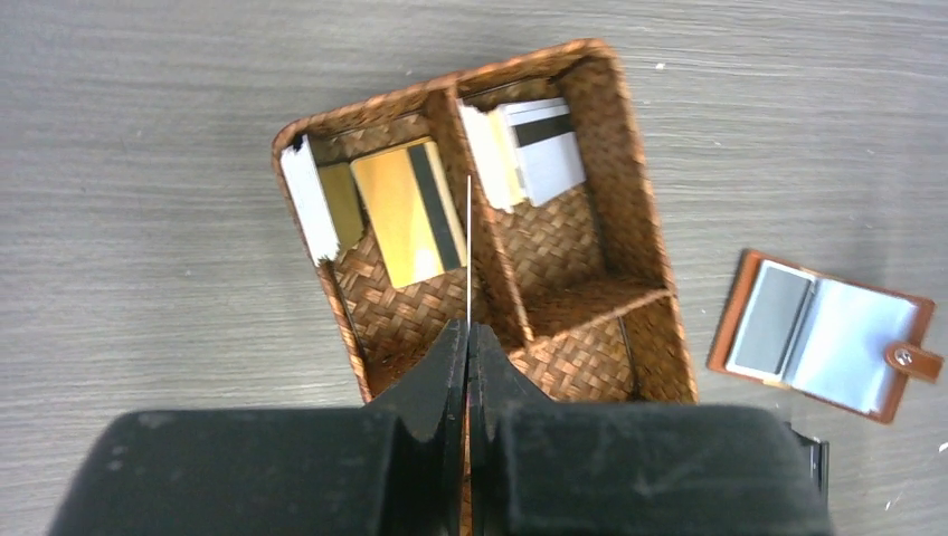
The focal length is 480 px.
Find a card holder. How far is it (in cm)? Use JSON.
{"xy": [792, 337], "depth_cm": 40.7}
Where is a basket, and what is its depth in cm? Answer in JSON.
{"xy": [574, 298], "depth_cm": 32.8}
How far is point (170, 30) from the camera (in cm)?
27.8
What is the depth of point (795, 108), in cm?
39.0
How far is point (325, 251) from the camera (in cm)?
23.4
